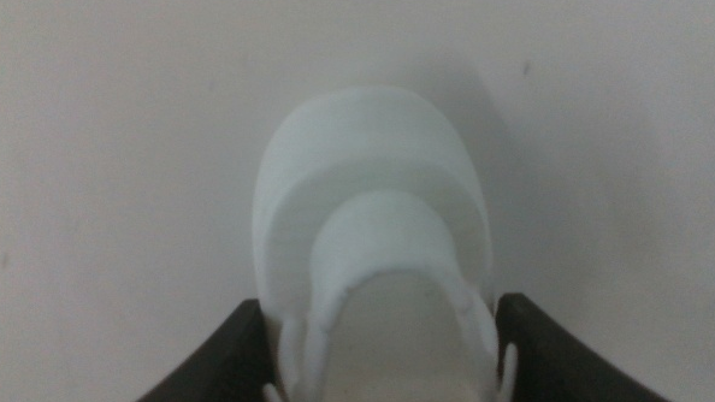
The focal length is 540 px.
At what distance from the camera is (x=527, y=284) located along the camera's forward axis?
0.14 m

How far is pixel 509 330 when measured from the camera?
106 mm

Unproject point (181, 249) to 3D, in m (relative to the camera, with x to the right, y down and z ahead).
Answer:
(-0.040, 0.011, 0.125)

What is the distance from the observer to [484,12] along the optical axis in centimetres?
10.9

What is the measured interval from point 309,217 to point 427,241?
2.5 centimetres

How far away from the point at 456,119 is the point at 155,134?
2.52 inches

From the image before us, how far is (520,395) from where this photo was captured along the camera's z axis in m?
0.10

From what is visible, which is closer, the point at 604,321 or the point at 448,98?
the point at 448,98

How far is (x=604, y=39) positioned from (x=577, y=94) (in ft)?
0.04

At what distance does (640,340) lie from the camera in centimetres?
14.4

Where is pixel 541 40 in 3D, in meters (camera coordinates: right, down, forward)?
(0.038, -0.033, 0.112)

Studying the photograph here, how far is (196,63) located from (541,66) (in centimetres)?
7.0

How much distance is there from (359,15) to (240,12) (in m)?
0.02

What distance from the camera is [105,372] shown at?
13.7 cm

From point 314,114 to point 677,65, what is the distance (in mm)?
79

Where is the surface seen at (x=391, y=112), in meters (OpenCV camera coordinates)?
(0.008, -0.020, 0.120)

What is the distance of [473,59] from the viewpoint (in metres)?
0.11

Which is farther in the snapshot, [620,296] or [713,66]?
[620,296]

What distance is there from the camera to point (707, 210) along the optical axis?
0.13 meters

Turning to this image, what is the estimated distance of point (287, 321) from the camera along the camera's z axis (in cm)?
11.7

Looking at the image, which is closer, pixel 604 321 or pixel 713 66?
pixel 713 66
